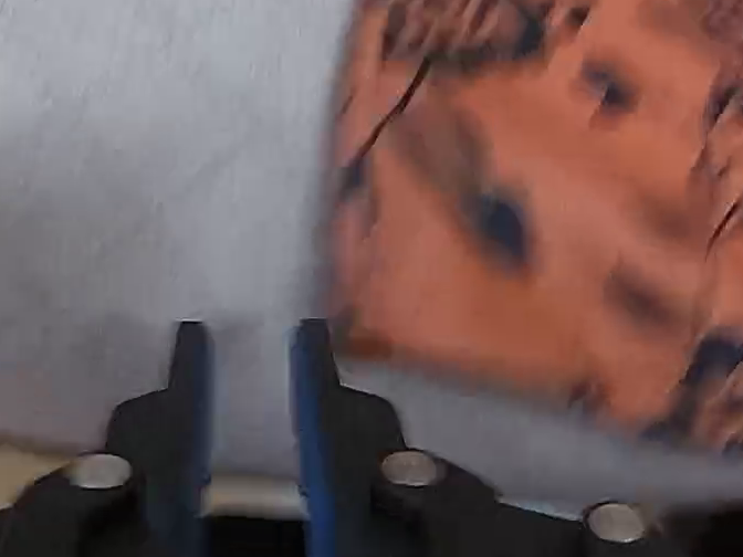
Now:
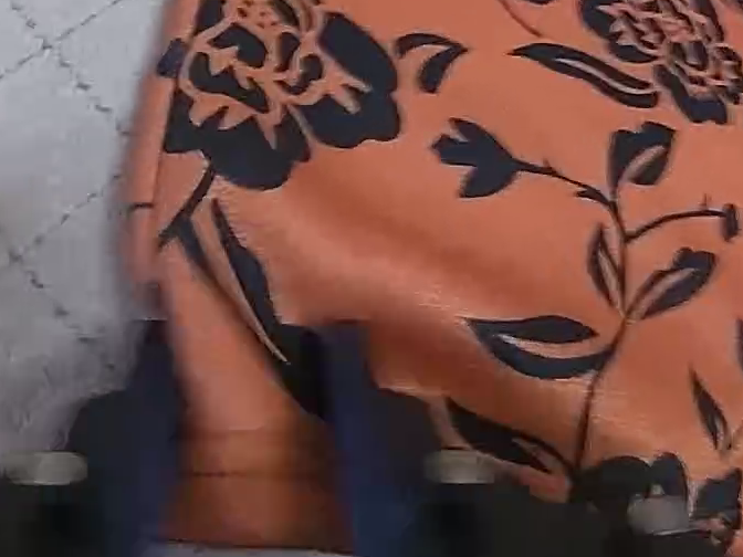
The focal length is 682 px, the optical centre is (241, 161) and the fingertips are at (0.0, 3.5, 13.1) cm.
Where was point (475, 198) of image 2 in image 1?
[603, 126]
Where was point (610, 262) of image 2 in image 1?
[701, 196]
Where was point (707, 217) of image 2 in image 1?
out of view
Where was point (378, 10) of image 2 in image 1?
out of view
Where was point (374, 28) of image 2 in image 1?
out of view
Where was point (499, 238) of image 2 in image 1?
[620, 163]
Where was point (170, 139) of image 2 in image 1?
[381, 54]
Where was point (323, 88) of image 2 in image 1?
[493, 23]
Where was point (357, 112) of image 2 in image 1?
[519, 44]
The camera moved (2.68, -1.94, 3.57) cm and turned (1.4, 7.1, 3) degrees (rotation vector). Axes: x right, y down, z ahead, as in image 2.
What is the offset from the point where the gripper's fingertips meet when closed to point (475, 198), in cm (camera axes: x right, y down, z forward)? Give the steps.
Match in image 1: (603, 126)
Lens distortion: too large to triangulate
Estimated depth: about 15.0 cm
Right of the camera: about 5.4 cm
Down from the camera: about 0.8 cm
From the fingertips = (right, down, depth) - fingertips = (5.4, 0.8, 15.0) - (0.0, 3.5, 13.1) = (5.4, -2.7, 1.9) cm
Between the fingers? no
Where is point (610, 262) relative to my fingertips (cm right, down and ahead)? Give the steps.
Match in image 1: (701, 196)
Lens distortion: too large to triangulate
Estimated depth: about 14.9 cm
Right of the camera: about 9.1 cm
Down from the camera: about 2.5 cm
From the fingertips = (right, down, depth) - fingertips = (9.1, 2.5, 14.9) - (0.0, 3.5, 13.1) = (9.1, -1.0, 1.8) cm
Between the fingers? no
